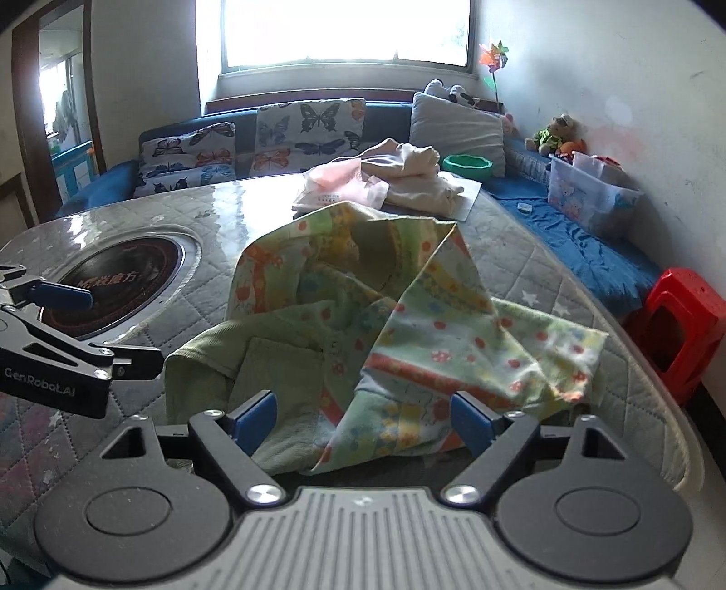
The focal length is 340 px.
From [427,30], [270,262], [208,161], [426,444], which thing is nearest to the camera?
[426,444]

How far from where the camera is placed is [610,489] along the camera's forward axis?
0.05 metres

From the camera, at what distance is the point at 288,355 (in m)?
0.23

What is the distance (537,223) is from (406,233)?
1145 mm

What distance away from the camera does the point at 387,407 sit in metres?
0.20

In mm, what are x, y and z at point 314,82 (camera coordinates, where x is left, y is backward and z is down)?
(351, -2050, -1701)

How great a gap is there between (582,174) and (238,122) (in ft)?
5.77

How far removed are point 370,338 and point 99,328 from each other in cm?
28.9

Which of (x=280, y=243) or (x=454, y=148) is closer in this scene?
(x=280, y=243)

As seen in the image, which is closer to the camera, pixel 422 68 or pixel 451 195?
pixel 451 195

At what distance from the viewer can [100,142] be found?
151.1 centimetres

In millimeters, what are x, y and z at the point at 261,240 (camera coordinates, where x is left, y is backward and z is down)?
(81, -257, -58)

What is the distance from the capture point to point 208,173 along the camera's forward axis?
151.8cm

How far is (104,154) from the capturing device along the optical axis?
5.144ft

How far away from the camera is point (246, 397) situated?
0.681 feet

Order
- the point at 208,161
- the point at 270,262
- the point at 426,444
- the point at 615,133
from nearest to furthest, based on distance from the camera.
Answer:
the point at 426,444 → the point at 270,262 → the point at 615,133 → the point at 208,161

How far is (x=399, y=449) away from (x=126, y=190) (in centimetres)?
193.2

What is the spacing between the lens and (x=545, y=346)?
0.777ft

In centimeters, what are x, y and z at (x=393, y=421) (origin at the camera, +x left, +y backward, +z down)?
(-1.8, -19.0, 6.3)

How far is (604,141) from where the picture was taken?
118.6 centimetres

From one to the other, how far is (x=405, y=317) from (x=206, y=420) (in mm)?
174

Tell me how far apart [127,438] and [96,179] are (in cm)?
196.5

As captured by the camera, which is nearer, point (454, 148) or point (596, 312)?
point (596, 312)
